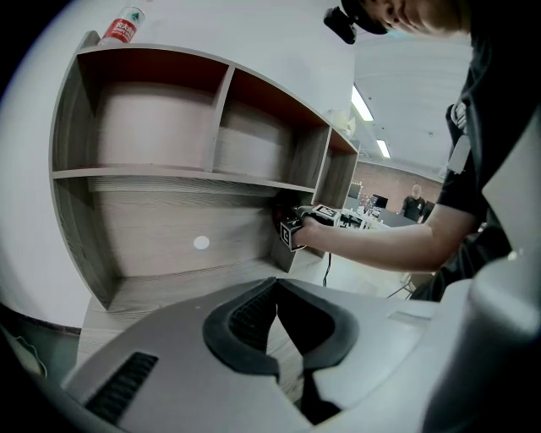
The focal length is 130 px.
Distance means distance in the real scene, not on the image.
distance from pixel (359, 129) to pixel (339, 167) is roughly 3.10 metres
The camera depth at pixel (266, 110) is 0.32 metres.
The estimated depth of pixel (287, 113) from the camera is 0.32 metres.
